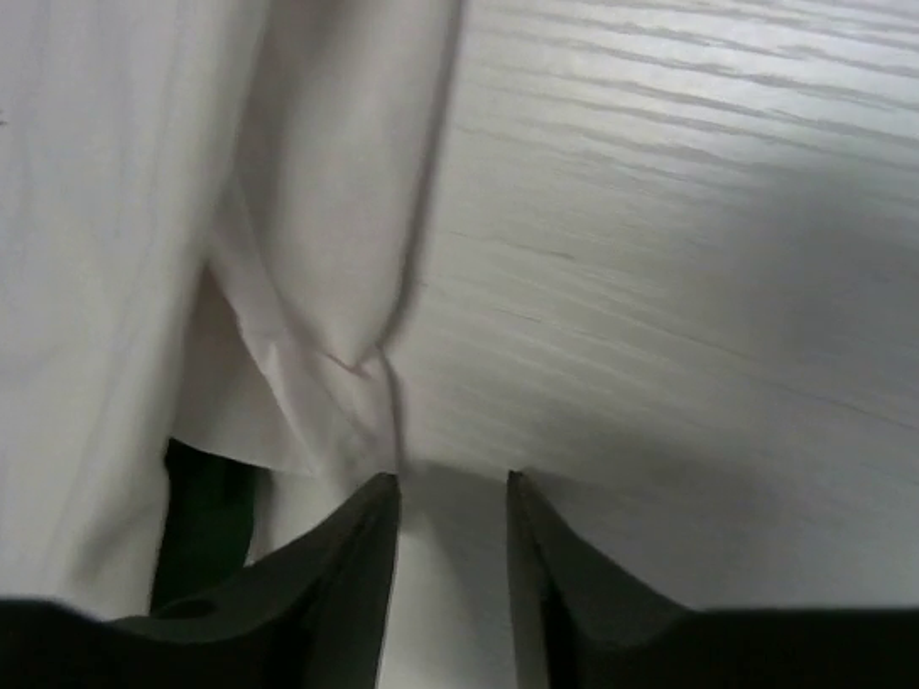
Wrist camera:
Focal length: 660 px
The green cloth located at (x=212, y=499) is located 62 millimetres from the end effector's fingertips.
